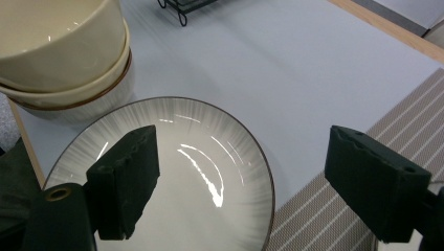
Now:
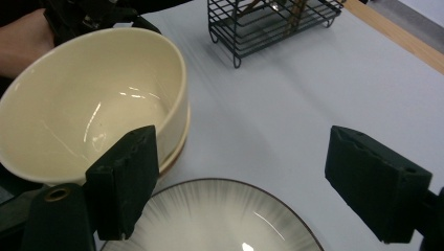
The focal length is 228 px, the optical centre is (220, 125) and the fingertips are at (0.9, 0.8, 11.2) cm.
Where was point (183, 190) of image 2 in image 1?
[133, 109]
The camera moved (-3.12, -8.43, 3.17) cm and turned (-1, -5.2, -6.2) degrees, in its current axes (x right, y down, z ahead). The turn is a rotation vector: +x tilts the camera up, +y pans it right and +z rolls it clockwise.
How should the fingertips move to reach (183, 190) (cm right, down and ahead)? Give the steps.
Match in image 1: (133, 109)
Lens distortion: small
Without the rotation = (133, 109) rotated by (1, 5.2, 6.2) degrees = (158, 98)
Parallax in y = 98 − 190 = -92 px
Pixels from centre = 98 − 125 = -27 px
Depth = (focal length × move down − pixels from centre × move ahead) / parallax = (228 × (-8.43) − (-27) × 3.17) / (-92) = (-1922.04 − (-85.59)) / (-92) = -1836.45 / (-92) = 20.0 cm
Right of the camera = (x − centre x) × depth / focal length = (183 − 220) × 20.0 / 228 = -3.2 cm
Down from the camera = (y − centre y) × depth / focal length = (190 − 125) × 20.0 / 228 = 5.7 cm
Offset = (right, down, depth) − fingertips = (-3.2, 5.7, 20.0) − (0.9, 0.8, 11.2) = (-4.1, 4.9, 8.8) cm
Is that point where the fingertips would close? no
